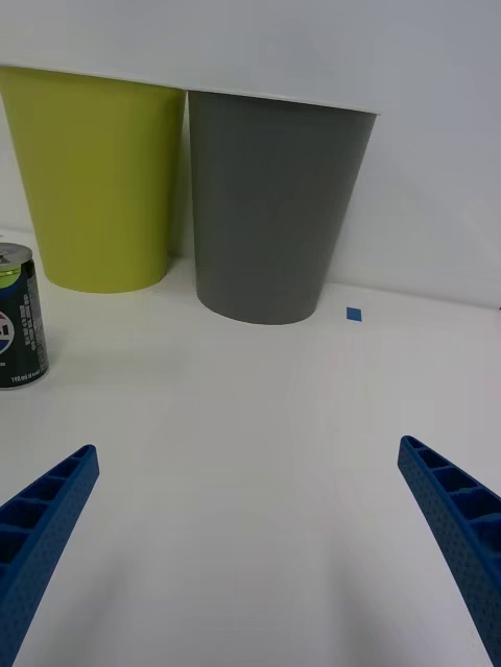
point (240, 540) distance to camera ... 234 millimeters
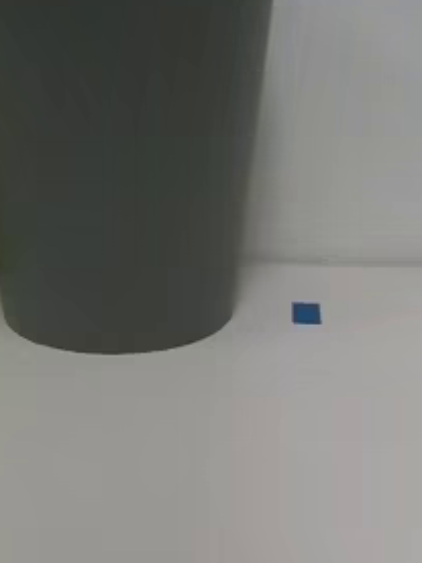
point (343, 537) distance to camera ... 320 millimeters
